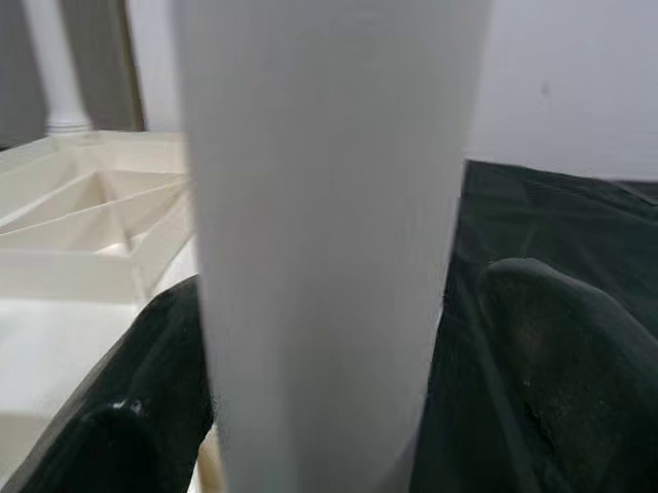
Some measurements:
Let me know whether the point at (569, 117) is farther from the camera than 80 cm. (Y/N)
N.
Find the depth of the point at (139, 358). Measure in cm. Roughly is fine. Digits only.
6
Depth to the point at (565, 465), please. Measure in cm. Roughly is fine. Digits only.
7
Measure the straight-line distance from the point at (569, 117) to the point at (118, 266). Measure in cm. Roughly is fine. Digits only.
49
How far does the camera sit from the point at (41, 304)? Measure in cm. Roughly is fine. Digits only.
24
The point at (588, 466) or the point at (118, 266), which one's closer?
point at (588, 466)
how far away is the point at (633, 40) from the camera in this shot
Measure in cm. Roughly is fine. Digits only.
45
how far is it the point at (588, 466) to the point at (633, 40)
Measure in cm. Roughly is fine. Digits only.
54
